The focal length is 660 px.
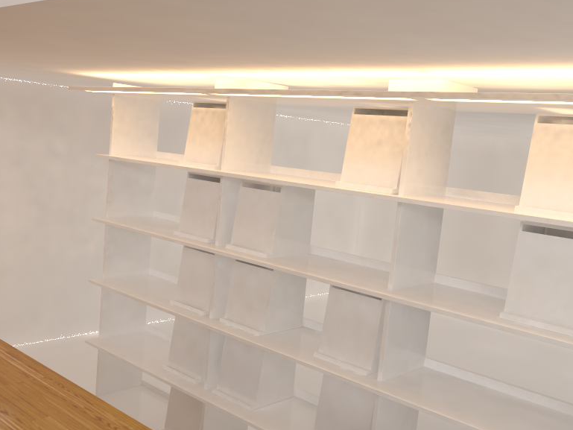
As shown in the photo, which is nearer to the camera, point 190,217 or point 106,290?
point 190,217

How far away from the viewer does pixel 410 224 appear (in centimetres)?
232

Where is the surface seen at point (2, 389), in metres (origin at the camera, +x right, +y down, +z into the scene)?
(-1.02, 0.62, 2.33)

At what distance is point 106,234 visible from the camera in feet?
11.4

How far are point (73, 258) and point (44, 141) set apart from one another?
881 millimetres

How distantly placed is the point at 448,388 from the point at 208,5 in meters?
1.61

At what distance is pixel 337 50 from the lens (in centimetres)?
176

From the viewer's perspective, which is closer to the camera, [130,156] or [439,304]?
[439,304]

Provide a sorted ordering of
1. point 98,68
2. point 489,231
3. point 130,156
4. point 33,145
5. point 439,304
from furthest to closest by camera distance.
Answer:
point 489,231, point 33,145, point 130,156, point 98,68, point 439,304

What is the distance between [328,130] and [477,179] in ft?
5.11

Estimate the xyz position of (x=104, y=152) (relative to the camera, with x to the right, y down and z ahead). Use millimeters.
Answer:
(-1351, -465, 4885)

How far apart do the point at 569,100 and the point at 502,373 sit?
147 inches

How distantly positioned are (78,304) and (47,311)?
0.83 feet

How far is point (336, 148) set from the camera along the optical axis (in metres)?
6.93

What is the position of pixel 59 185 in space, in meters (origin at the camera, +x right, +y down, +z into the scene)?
(-1.61, -0.21, 4.65)

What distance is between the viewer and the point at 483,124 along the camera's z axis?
4.66 metres

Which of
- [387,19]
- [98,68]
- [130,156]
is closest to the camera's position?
[387,19]

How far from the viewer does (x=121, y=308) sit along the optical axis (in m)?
3.60

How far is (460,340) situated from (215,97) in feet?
12.3

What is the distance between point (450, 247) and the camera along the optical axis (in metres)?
6.68

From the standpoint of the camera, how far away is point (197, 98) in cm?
315

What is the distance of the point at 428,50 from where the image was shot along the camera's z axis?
163cm

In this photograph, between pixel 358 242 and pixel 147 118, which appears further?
pixel 358 242
